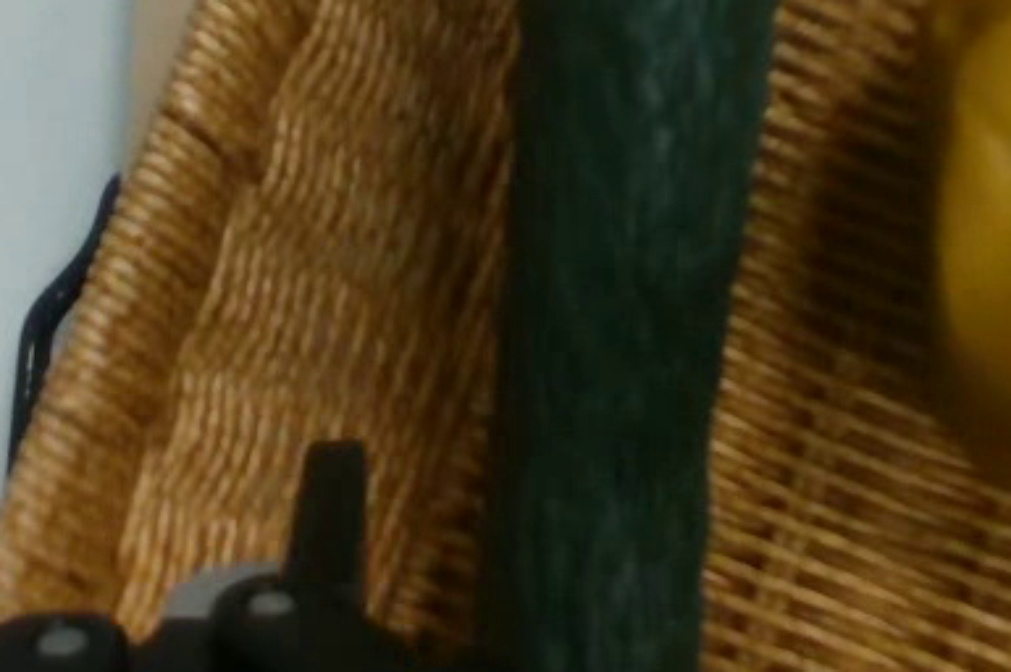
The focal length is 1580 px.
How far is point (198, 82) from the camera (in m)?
0.23
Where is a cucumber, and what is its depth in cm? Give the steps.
Pixel: (657, 101)
Edge pixels: (518, 125), (752, 156)
Apparent span = √((752 − 518)² + (156 − 125)²) = 236 px
Real span ≈ 3.3 cm
Distance from the camera = focal length × real span / apparent span = 1580 × 3.3 / 236 = 22.1 cm
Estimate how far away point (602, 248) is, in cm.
21.5
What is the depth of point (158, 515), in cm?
24.6
